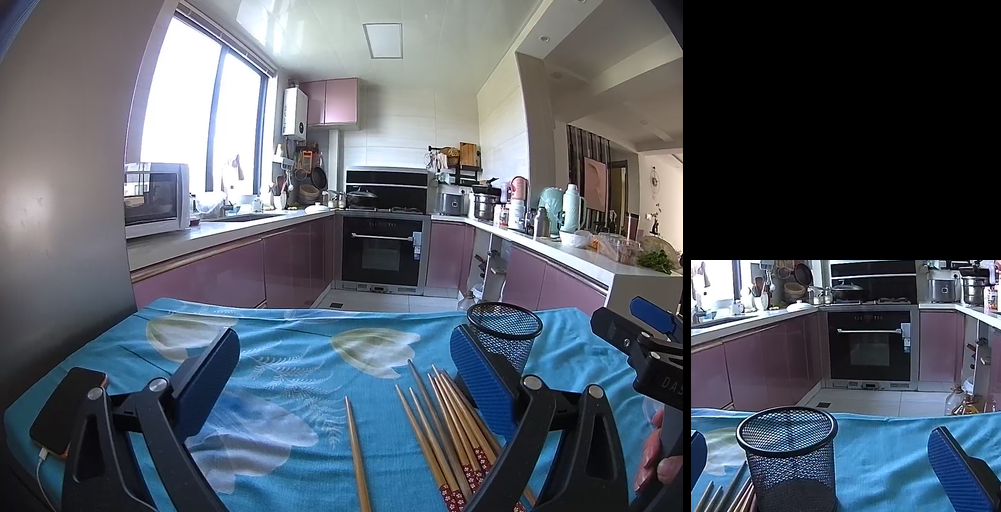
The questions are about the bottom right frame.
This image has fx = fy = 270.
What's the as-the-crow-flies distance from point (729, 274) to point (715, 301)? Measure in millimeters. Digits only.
610

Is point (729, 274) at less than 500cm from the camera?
Yes.

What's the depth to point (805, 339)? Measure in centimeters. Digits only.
226.0

